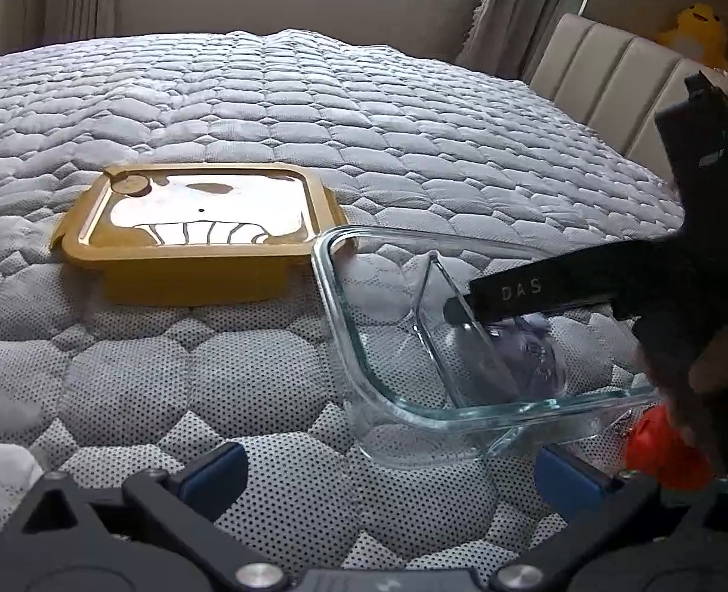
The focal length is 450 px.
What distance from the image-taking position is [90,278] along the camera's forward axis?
0.24 meters

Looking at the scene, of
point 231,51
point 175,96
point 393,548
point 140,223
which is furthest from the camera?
point 231,51

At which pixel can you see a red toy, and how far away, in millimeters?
(663,447), 191 millimeters

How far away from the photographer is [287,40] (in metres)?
0.94

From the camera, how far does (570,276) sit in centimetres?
15.7

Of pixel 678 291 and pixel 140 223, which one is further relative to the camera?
pixel 140 223

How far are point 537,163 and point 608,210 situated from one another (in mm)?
128

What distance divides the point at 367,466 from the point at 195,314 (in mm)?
132

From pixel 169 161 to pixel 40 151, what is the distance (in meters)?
0.17

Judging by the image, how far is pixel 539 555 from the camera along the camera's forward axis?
5.9 cm

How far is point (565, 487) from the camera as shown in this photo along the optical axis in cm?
10.6

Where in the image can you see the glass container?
[389,393]

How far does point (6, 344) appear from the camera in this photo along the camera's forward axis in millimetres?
194

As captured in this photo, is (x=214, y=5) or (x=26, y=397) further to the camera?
(x=214, y=5)

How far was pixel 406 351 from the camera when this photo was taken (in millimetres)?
262

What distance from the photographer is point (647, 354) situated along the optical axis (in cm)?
17.2

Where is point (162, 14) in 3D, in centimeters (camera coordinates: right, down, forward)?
(-89.8, -126.9, 153.1)

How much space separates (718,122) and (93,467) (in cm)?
28.7

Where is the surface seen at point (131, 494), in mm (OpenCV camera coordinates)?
(-50, 40, 77)
